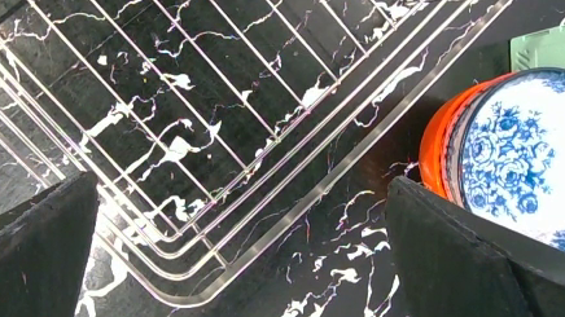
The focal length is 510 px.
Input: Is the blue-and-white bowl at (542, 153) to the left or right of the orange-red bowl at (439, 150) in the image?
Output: right
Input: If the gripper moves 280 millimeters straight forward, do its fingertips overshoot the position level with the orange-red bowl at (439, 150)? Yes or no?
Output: yes
